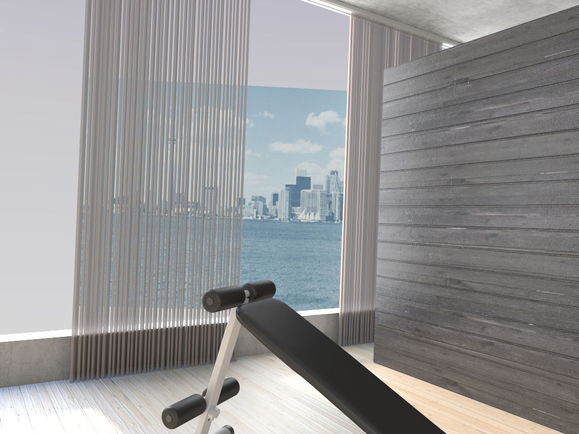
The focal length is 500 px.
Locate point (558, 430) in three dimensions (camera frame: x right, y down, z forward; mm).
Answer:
(1354, 1078, 2525)

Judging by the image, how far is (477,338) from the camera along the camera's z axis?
9.61 ft

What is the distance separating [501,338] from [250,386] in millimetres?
1473

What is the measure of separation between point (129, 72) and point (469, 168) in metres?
2.17

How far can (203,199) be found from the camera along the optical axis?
3.41m

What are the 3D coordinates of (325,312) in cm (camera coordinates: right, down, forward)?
(30, 79, 414)

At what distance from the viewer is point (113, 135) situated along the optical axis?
3.07 m

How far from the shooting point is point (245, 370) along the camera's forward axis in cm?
333

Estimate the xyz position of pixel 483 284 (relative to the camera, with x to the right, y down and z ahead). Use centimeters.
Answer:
(113, 39, 291)

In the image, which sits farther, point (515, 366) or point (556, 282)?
point (515, 366)

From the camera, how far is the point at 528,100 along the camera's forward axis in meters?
2.72

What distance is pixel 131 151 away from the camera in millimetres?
3136

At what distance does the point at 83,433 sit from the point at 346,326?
2300 mm

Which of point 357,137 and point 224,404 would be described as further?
point 357,137

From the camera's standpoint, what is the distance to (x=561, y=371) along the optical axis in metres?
2.52

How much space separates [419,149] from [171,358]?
2151 millimetres

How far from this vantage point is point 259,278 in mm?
32754

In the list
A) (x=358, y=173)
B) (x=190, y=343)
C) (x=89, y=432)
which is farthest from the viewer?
(x=358, y=173)

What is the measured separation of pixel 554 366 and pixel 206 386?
192cm

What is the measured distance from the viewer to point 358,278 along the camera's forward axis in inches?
164

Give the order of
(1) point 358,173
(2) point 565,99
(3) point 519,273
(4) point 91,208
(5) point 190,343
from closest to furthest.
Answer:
(2) point 565,99
(3) point 519,273
(4) point 91,208
(5) point 190,343
(1) point 358,173

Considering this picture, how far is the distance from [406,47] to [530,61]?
1883 millimetres

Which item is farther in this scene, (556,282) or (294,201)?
(294,201)
